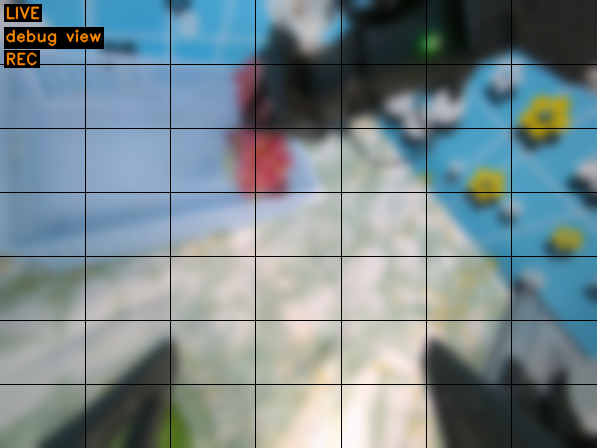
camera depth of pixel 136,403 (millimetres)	79
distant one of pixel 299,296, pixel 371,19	pixel 299,296
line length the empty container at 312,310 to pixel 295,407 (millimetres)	112
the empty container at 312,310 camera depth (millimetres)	377
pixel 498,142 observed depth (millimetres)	563
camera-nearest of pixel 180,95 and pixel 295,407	pixel 295,407
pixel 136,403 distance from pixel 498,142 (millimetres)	732
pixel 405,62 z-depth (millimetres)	154
